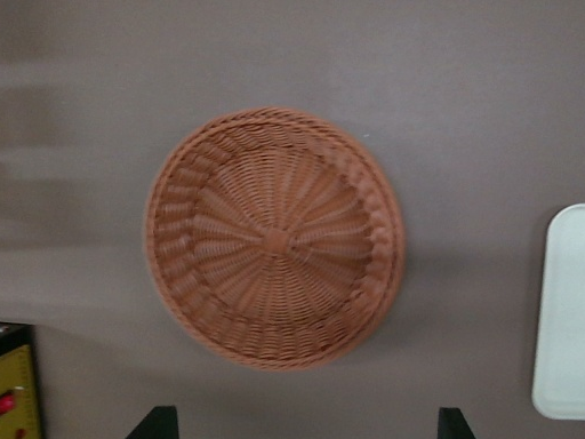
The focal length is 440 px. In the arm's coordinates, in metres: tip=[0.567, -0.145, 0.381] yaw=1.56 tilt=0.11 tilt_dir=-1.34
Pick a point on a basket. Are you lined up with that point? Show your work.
Basket: at (275, 237)
Where the gripper would land: (365, 256)
Error right in the picture ≈ -0.107 m
Error up in the picture ≈ 0.022 m
Picture right, in the arm's axes = (cos(yaw), sin(yaw)) = (cos(1.56), sin(1.56)) = (0.011, 1.000)
Picture up, in the arm's axes = (-sin(yaw), cos(yaw)) = (-1.000, 0.011)
Move = error right × picture right + error up × picture up = -0.107 × (0.011, 1.000) + 0.022 × (-1.000, 0.011) = (-0.023, -0.107) m
Goal = tip + move = (0.567, -0.145) + (-0.023, -0.107) = (0.544, -0.252) m
Length of the move = √((-0.023)² + (-0.107)²) = 0.109 m
Lined up (within 0.02 m)? 0.109 ≥ 0.02, so no
